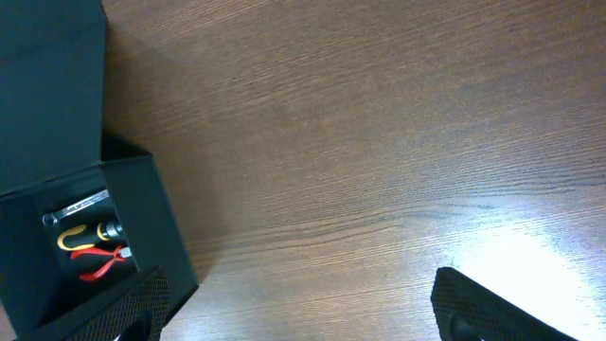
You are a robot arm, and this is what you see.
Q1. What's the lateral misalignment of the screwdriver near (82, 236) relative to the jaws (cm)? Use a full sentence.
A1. The left-right offset of the screwdriver near (82, 236) with respect to the end effector is 27.4 centimeters to the left.

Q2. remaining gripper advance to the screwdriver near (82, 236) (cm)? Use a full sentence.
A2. The approach depth from the fingertips to the screwdriver near (82, 236) is about 23.8 centimeters.

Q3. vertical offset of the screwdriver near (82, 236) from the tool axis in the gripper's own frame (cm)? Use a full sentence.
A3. For the arm to point straight at the screwdriver near (82, 236), its up/down shift in the gripper frame is 16.3 centimeters down.

